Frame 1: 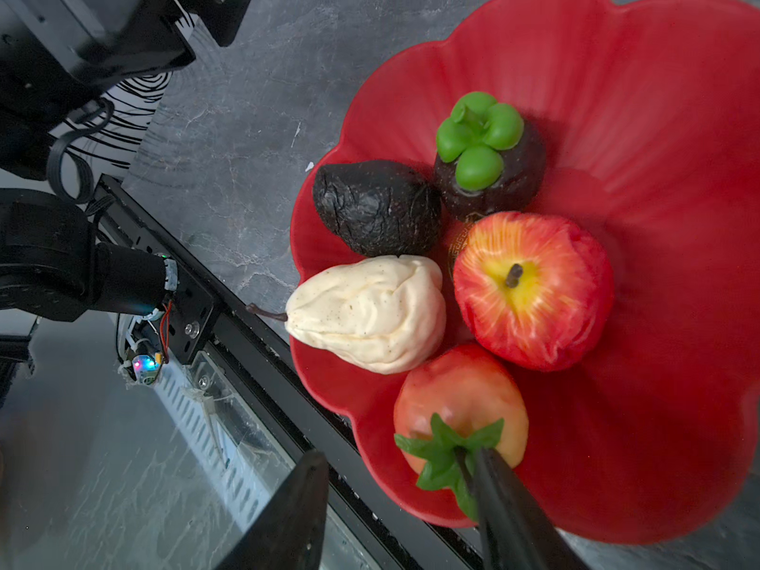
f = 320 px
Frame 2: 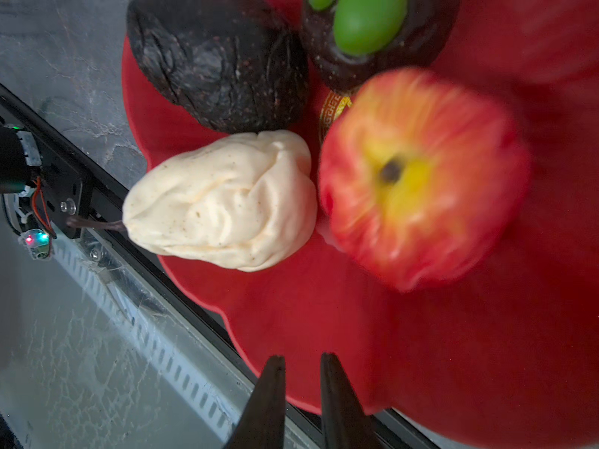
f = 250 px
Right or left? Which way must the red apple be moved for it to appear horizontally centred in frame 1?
left
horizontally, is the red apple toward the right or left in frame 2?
right
